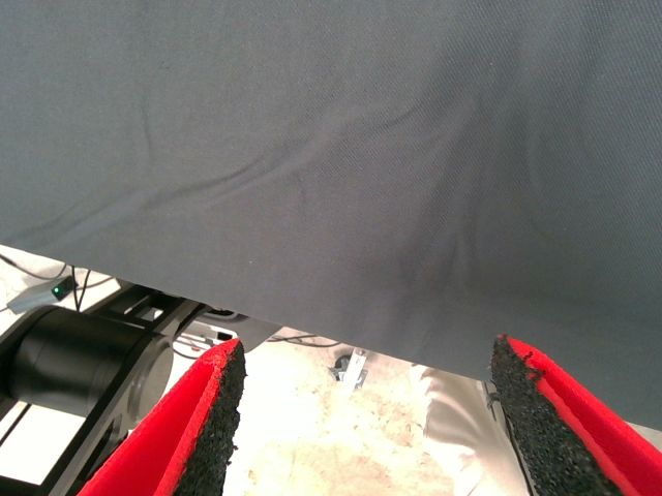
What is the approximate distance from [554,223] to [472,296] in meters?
0.054

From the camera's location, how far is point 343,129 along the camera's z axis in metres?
0.180

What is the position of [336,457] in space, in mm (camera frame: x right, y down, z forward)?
(15, 969, 1910)

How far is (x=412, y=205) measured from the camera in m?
0.194

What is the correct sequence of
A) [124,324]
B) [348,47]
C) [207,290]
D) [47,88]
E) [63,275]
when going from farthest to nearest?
[63,275], [124,324], [207,290], [47,88], [348,47]

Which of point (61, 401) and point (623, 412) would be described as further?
point (61, 401)

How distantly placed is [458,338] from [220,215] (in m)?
0.149

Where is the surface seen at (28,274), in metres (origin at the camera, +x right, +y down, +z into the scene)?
(-1.204, 0.071, 1.553)

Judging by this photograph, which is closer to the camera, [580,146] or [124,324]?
[580,146]

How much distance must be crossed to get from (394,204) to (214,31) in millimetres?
109

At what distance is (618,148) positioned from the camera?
170 millimetres

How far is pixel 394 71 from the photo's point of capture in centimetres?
16.5

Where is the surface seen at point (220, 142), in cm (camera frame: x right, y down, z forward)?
(-5.3, -5.4, 18.9)

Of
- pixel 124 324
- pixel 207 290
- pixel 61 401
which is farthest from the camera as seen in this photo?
pixel 124 324

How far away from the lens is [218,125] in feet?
0.606

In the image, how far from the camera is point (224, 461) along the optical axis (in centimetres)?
8.0

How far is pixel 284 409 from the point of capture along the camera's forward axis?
70.04 inches

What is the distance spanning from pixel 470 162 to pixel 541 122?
3.3cm

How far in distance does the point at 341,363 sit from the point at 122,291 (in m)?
0.971

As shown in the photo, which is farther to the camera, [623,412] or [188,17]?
[623,412]

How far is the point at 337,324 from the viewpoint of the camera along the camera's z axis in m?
0.234

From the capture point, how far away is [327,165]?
0.189m

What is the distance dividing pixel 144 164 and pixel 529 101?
0.181 metres
